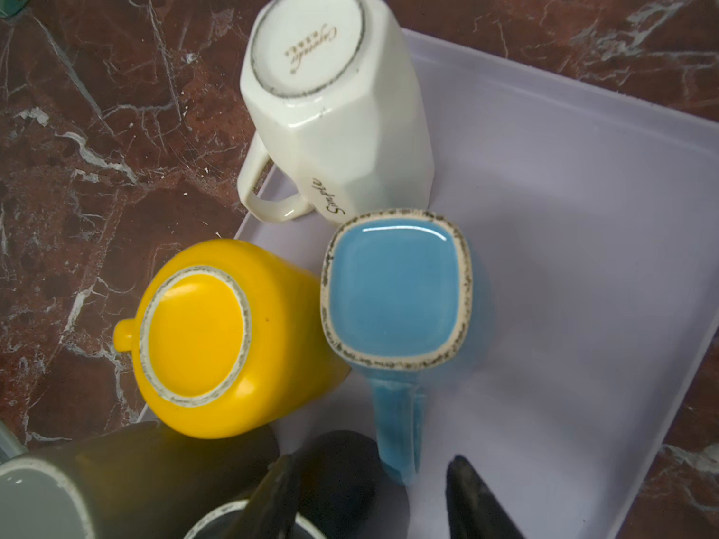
1. Seen from the wrist camera, should the robot steer its gripper right or left to retreat from the base-up grey mug seen at (99, 503)?
right
2. If the photo is trimmed a little at a time from the bottom, which of the base-up grey mug seen at (99, 503) or the white mug seen at (330, 91) gets cut off first?
the base-up grey mug
3. In the camera image, the white mug seen at (330, 91) is present on which side of the base-up grey mug seen at (99, 503): right or left?
right
